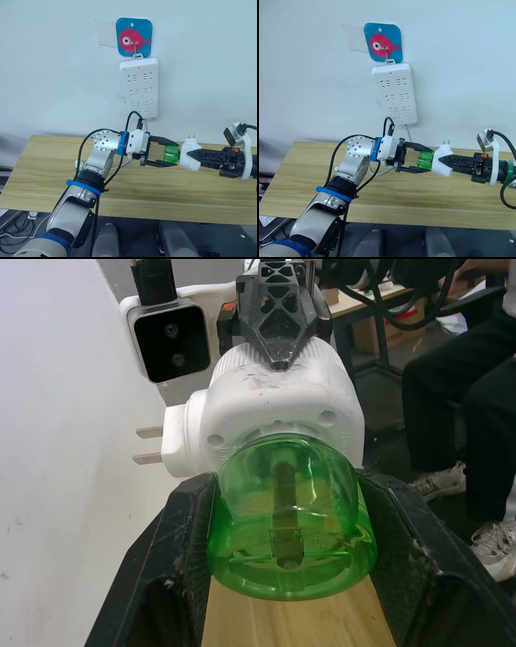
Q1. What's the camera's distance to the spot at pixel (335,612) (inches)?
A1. 11.7 in.

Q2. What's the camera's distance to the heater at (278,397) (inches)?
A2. 3.7 in.

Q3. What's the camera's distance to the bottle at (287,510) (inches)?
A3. 3.0 in.

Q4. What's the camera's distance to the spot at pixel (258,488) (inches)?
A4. 3.2 in.

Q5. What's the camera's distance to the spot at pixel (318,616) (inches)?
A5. 11.8 in.

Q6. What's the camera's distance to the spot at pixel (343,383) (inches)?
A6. 4.0 in.

